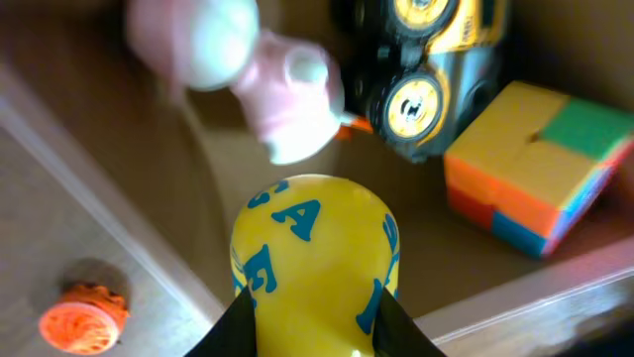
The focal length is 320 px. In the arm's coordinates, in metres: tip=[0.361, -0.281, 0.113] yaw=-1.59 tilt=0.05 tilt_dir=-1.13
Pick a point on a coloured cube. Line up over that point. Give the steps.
Coloured cube: at (533, 158)
Where the gripper would land: (308, 153)
Offset right in the picture ≈ 0.089 m
Offset up in the picture ≈ 0.025 m
Picture right, in the arm's axes = (cos(yaw), sin(yaw)) = (cos(-1.59), sin(-1.59)) = (-0.019, -1.000)
Picture up, in the arm's axes = (-sin(yaw), cos(yaw)) = (1.000, -0.019)
Move = offset right · picture right + offset up · picture up = 0.089 · (-0.019, -1.000) + 0.025 · (1.000, -0.019) = (0.023, -0.089) m
Goal = tip + move = (0.361, -0.281) + (0.023, -0.089) = (0.384, -0.370) m
Length of the move = √(0.023² + (-0.089)²) = 0.092 m
Lined up already (within 0.02 m)? 0.092 ≥ 0.02, so no
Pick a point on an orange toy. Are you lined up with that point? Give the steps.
Orange toy: at (82, 323)
Where the gripper would land: (308, 153)
Offset right in the picture ≈ -0.165 m
Offset up in the picture ≈ -0.124 m
Picture right, in the arm's axes = (cos(yaw), sin(yaw)) = (cos(-1.59), sin(-1.59)) = (-0.019, -1.000)
Picture up, in the arm's axes = (-sin(yaw), cos(yaw)) = (1.000, -0.019)
Move = offset right · picture right + offset up · picture up = -0.165 · (-0.019, -1.000) + (-0.124) · (1.000, -0.019) = (-0.121, 0.167) m
Goal = tip + move = (0.361, -0.281) + (-0.121, 0.167) = (0.240, -0.114) m
Length of the move = √((-0.121)² + 0.167²) = 0.206 m
Lined up (within 0.02 m)? 0.206 ≥ 0.02, so no
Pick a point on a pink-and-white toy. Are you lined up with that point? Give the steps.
Pink-and-white toy: at (196, 39)
Where the gripper would land: (308, 153)
Offset right in the picture ≈ -0.044 m
Offset up in the picture ≈ 0.067 m
Picture right, in the arm's axes = (cos(yaw), sin(yaw)) = (cos(-1.59), sin(-1.59)) = (-0.019, -1.000)
Picture up, in the arm's axes = (-sin(yaw), cos(yaw)) = (1.000, -0.019)
Move = offset right · picture right + offset up · picture up = -0.044 · (-0.019, -1.000) + 0.067 · (1.000, -0.019) = (0.068, 0.043) m
Goal = tip + move = (0.361, -0.281) + (0.068, 0.043) = (0.429, -0.238) m
Length of the move = √(0.068² + 0.043²) = 0.080 m
Lined up (within 0.02 m)? 0.080 ≥ 0.02, so no
